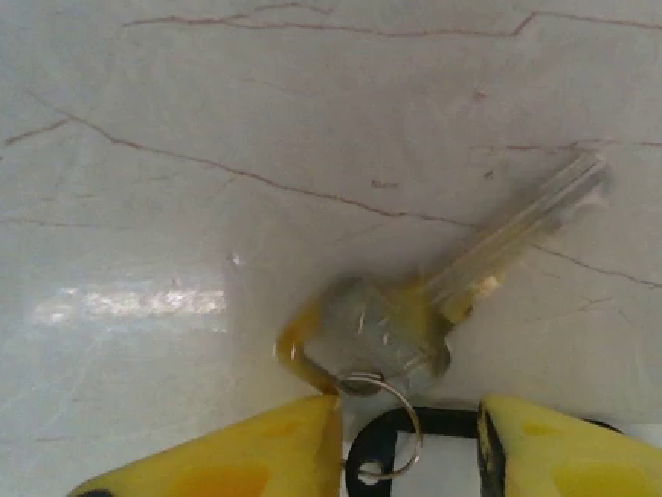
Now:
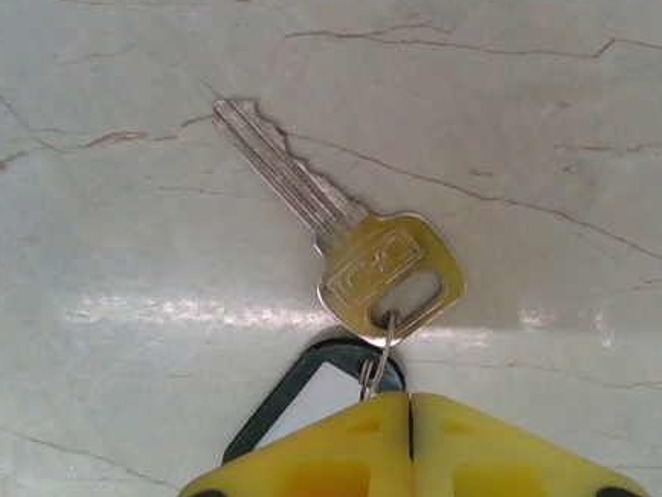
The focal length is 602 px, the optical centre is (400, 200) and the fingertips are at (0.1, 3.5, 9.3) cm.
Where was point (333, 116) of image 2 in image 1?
[194, 123]
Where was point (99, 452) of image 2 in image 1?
out of view
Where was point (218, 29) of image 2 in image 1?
[34, 20]
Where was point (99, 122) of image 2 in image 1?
out of view
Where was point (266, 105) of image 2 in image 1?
[108, 114]
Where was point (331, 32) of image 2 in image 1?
[180, 18]
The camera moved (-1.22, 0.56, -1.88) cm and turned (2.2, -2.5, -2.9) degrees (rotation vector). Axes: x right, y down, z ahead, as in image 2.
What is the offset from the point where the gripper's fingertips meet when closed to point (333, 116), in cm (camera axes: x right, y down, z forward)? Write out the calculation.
In image 1: (194, 123)
Lens distortion: small
Corrected for the turn = (194, 123) rotated by (-2.2, 2.5, 2.9) degrees = (227, 138)
Disparity in x = 227 - 333 = -106 px
Pixels from centre = 227 - 400 = -173 px
Depth = (focal length * move right - pixels from centre * move ahead) / disparity = (602 * (-1.22) - (-173) * (-1.88)) / (-106) = (-734.44 - 325.24) / (-106) = -1059.68 / (-106) = 10.0 cm
Right of the camera = (x - centre x) * depth / focal length = (333 - 400) * 10.0 / 602 = -1.1 cm
Down from the camera = (y - centre y) * depth / focal length = (116 - 200) * 10.0 / 602 = -1.4 cm
From the fingertips = (right, down, depth) - fingertips = (-1.1, -1.4, 10.0) - (0.1, 3.5, 9.3) = (-1.2, -4.9, 0.7) cm
Between the fingers? no
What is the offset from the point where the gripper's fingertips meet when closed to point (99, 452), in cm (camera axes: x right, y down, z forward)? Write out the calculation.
In image 1: out of view, so can't triangulate
Estimated depth ~ 12.5 cm
Right of the camera = (x - centre x) * depth / focal length = (99 - 400) * 12.5 / 602 = -6.2 cm
Down from the camera = (y - centre y) * depth / focal length = (452 - 200) * 12.5 / 602 = 5.2 cm
From the fingertips = (right, down, depth) - fingertips = (-6.2, 5.2, 12.5) - (0.1, 3.5, 9.3) = (-6.3, 1.7, 3.2) cm
Between the fingers? no
